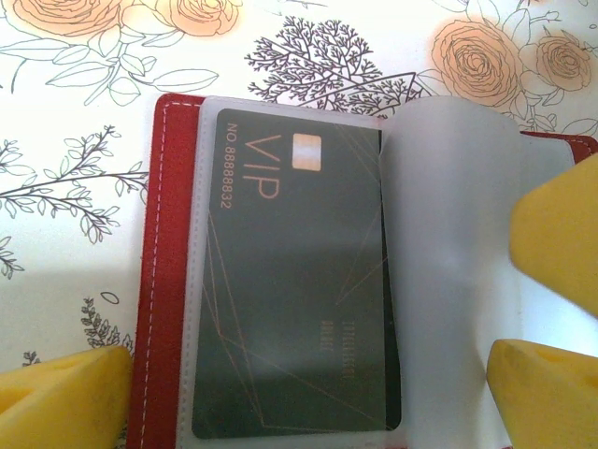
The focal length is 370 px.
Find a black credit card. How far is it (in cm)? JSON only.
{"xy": [290, 281], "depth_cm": 9.7}
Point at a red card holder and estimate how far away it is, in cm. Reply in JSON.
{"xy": [153, 281], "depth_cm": 9.6}
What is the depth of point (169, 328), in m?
0.094
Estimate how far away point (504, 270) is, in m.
0.097
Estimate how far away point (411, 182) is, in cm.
10.1
